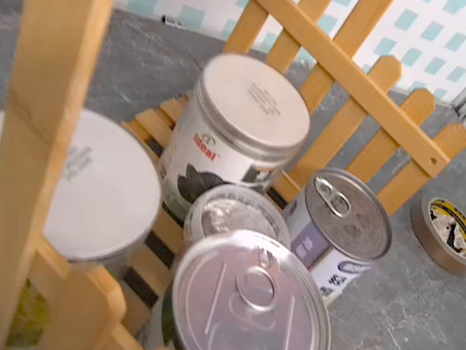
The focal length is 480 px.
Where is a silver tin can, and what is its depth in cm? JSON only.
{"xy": [240, 314], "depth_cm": 20.6}
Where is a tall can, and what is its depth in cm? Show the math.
Position in the image: (240, 131)
Edge pixels: (178, 120), (275, 169)
Size in pixels = √((275 - 178)² + (169 - 120)²) = 109 px
Physical size ≈ 7.3 cm
Distance from the camera = focal length · physical size / size in pixels = 480 · 7.3 / 109 = 32.1 cm
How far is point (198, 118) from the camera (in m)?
0.319
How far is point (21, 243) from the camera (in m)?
0.159
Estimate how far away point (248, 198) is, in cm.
32.7
